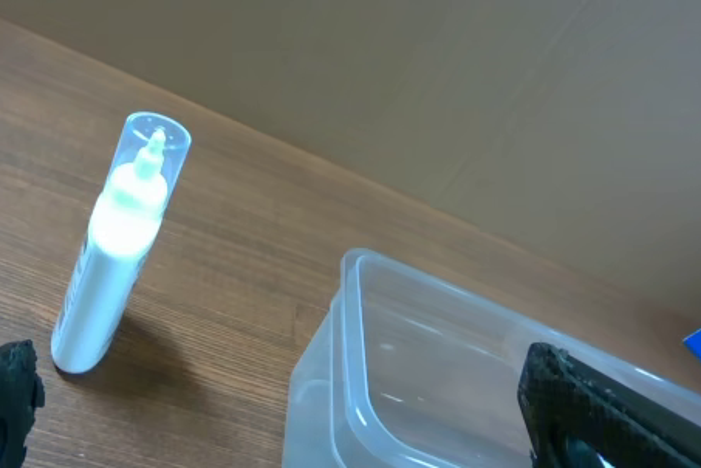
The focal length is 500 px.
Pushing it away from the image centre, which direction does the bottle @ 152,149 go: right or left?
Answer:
Left.
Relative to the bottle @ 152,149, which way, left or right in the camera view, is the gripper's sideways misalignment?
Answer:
Right.
